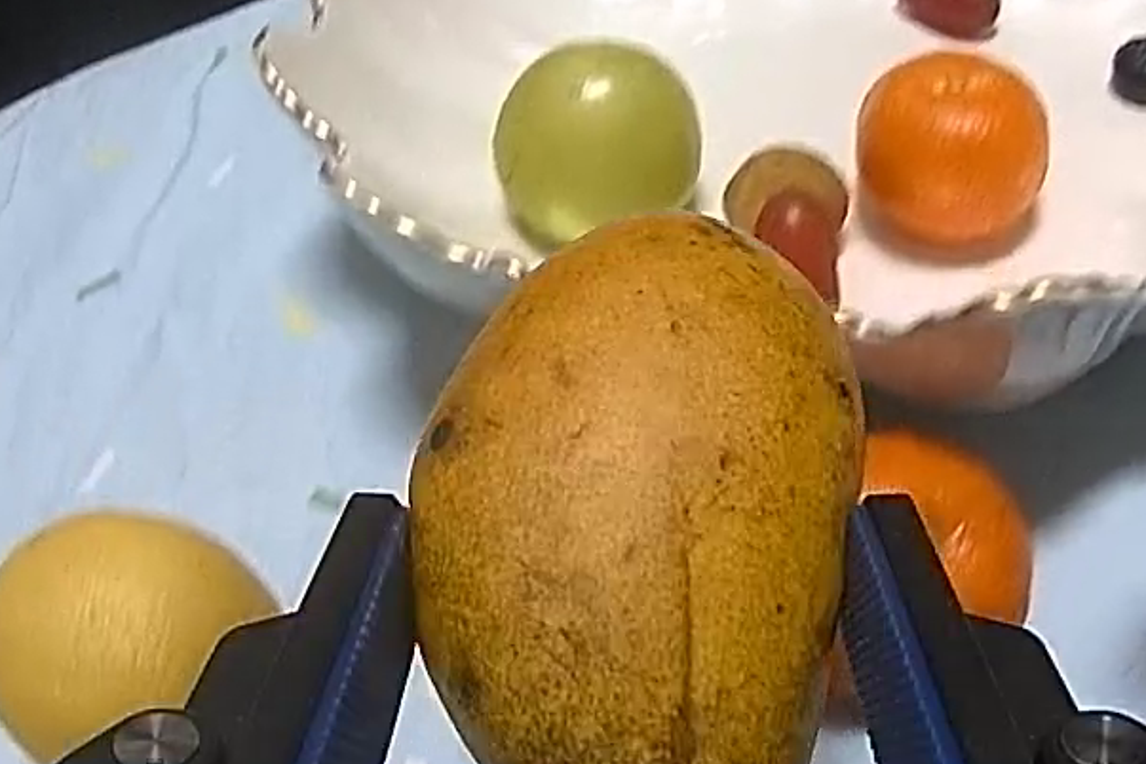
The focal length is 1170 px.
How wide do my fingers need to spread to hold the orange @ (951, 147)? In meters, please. About 0.04 m.
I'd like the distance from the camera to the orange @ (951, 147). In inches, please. About 10 in.
